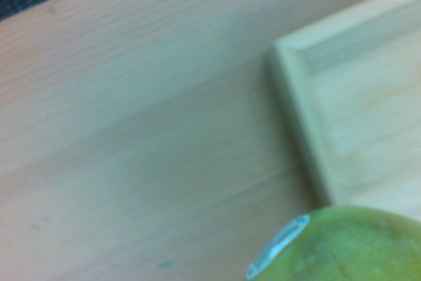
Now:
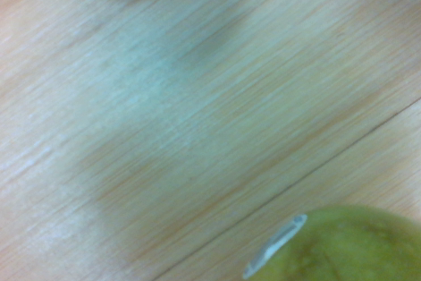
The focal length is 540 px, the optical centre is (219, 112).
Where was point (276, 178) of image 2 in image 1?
out of view
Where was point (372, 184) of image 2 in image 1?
out of view
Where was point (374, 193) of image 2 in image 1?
out of view
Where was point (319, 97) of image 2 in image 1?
out of view
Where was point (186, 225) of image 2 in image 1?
out of view
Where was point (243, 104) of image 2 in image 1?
out of view
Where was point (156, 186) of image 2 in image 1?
out of view
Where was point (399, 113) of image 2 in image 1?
out of view
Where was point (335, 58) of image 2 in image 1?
out of view
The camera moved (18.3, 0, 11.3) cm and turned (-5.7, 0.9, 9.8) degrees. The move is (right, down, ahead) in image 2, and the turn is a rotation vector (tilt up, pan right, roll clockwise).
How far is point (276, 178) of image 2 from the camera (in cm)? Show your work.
Match in image 1: out of view, so can't triangulate
Estimated depth ~ 16.5 cm
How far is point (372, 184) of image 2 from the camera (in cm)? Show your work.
Match in image 1: out of view, so can't triangulate
Estimated depth ~ 16.7 cm
